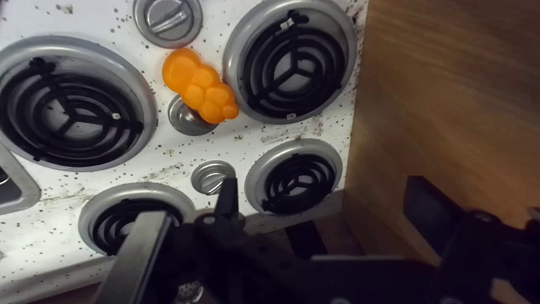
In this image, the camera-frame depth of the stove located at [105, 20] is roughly 235mm.
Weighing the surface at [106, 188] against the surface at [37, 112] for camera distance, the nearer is the surface at [37, 112].
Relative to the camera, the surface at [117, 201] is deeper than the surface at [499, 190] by 151mm.
